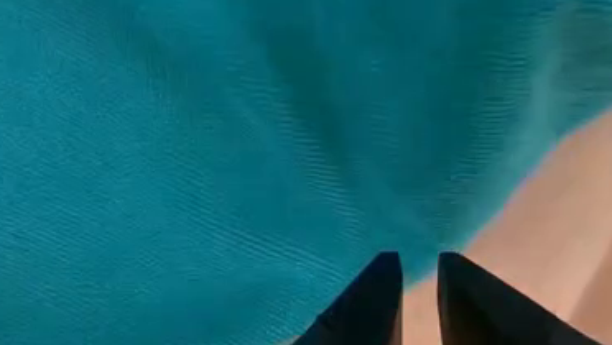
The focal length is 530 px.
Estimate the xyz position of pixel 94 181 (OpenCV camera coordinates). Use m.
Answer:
(-0.053, 0.002, 0.144)

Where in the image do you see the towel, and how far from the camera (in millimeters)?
(224, 84), 141 millimeters

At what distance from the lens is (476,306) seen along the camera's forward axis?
3.05 inches

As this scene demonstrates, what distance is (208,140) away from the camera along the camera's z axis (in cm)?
14.4

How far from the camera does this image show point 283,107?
5.60 inches

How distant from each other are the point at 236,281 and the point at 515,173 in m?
0.08

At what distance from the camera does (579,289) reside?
0.495 ft

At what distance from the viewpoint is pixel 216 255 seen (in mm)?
147

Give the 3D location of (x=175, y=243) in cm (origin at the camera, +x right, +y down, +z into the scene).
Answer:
(-3.4, 1.9, 14.7)

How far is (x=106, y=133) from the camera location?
0.14 m

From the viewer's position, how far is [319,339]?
0.225ft

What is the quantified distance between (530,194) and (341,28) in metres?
0.07

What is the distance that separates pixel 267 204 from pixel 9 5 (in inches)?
3.02

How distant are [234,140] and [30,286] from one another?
6.5 centimetres

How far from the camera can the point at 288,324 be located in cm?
14.8
